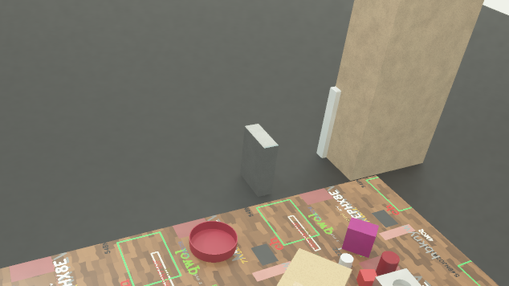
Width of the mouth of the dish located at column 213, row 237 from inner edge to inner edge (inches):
3 in
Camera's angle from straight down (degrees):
58°
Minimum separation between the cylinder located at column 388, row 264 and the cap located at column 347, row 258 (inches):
2 in
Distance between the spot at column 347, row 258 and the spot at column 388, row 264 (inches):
3 in
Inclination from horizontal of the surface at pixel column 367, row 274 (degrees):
1°
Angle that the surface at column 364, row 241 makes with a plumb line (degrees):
0°
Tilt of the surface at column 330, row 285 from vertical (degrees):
90°
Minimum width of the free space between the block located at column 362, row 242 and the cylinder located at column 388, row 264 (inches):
1 in
